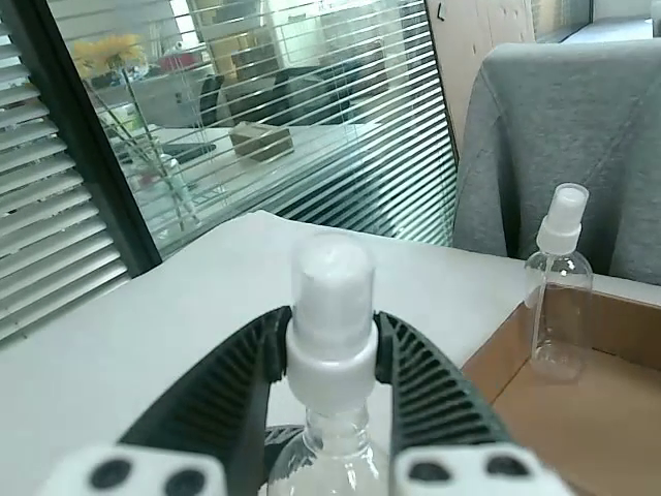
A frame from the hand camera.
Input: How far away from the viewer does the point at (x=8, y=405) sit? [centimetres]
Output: ~46 cm
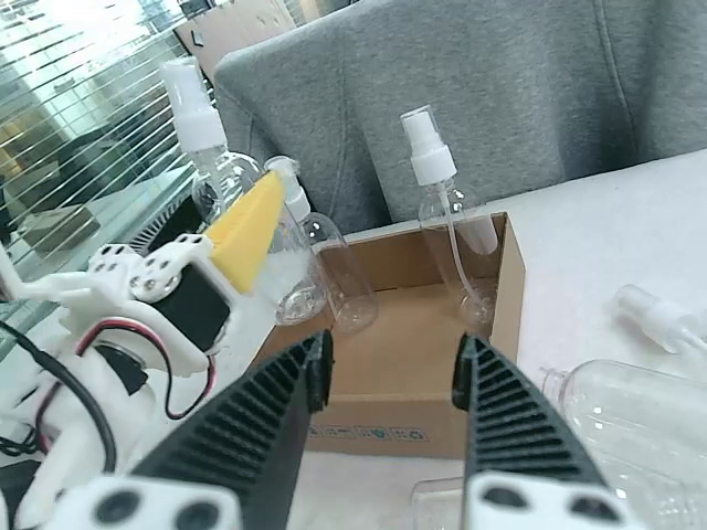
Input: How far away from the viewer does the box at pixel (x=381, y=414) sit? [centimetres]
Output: ~27 cm
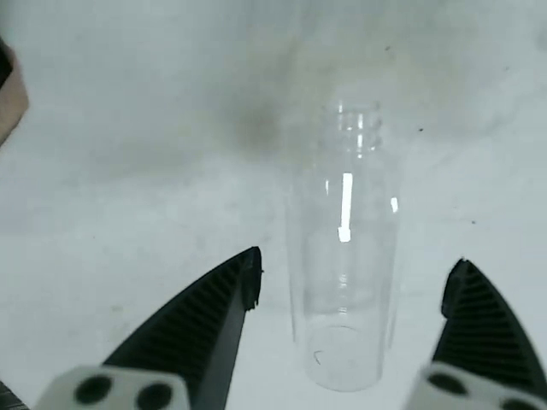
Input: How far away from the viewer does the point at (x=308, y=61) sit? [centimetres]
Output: ~14 cm
